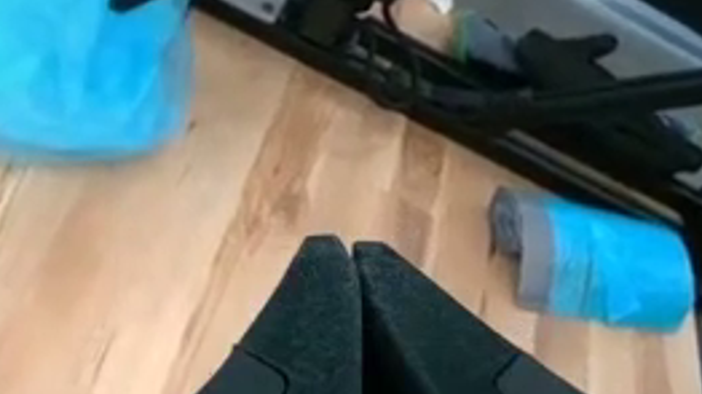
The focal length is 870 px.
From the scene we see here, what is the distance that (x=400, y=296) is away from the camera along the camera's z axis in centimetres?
9.0

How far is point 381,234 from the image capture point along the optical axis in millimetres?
594

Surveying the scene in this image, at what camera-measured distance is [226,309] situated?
0.504m

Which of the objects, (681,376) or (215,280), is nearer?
(215,280)

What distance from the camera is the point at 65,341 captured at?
1.466 feet

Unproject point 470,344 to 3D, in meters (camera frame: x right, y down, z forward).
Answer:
(0.010, 0.013, 0.079)

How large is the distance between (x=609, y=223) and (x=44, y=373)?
416 mm

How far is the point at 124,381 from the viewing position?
1.480 ft

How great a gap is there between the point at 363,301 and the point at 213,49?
1.841 feet

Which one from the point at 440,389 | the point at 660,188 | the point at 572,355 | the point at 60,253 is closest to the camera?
the point at 440,389

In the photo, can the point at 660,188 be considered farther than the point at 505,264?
Yes

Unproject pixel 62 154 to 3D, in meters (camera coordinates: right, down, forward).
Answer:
(-0.174, -0.026, 0.510)

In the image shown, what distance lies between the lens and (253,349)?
7.6 centimetres

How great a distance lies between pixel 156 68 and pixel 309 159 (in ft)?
0.416

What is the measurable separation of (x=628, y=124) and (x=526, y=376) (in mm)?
695

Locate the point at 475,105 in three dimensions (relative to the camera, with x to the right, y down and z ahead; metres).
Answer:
(0.094, -0.070, 0.670)

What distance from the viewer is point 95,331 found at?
45.8cm

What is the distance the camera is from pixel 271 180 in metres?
0.577

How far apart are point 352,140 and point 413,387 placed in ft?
1.850

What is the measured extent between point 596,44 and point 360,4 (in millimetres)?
255

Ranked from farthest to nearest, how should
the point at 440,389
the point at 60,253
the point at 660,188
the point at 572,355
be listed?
the point at 660,188, the point at 572,355, the point at 60,253, the point at 440,389

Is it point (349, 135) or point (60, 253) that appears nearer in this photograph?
point (60, 253)

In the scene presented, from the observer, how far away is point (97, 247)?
48.8cm
